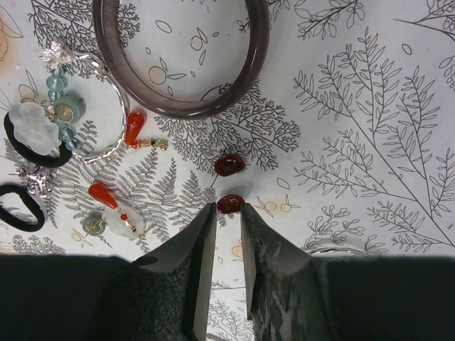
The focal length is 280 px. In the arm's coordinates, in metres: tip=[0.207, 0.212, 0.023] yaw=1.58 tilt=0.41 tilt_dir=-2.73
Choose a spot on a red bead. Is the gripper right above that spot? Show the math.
Red bead: at (136, 118)
Spot straight below the gripper: (234, 190)
Error right in the picture ≈ -0.051 m
Error up in the picture ≈ 0.043 m
Picture right, in the arm's axes = (cos(yaw), sin(yaw)) = (cos(1.58), sin(1.58)) = (-0.009, 1.000)
Picture up, in the arm's axes = (-sin(yaw), cos(yaw)) = (-1.000, -0.009)
Move = error right × picture right + error up × picture up = -0.051 × (-0.009, 1.000) + 0.043 × (-1.000, -0.009) = (-0.043, -0.051) m
Target = tip + move = (0.207, 0.212) + (-0.043, -0.051) = (0.164, 0.161) m
Length of the move = √((-0.043)² + (-0.051)²) = 0.067 m
Lined up (within 0.02 m)? 0.067 ≥ 0.02, so no
